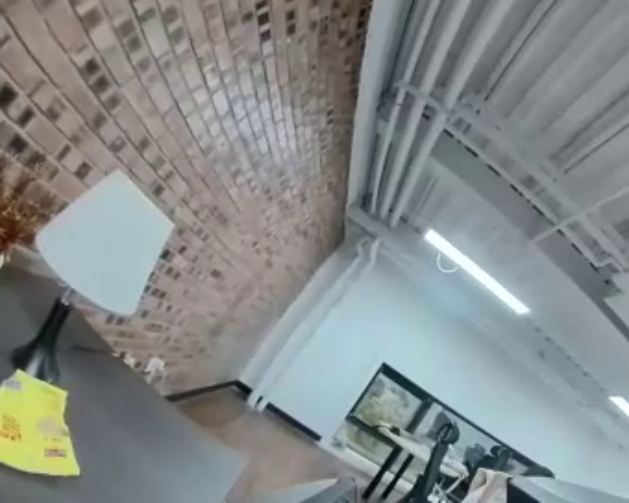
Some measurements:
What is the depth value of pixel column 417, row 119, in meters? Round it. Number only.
1.75
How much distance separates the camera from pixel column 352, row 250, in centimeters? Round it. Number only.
382
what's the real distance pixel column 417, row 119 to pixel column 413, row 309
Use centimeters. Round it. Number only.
234
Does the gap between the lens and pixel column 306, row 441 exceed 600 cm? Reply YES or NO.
NO
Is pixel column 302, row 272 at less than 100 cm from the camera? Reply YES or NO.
NO
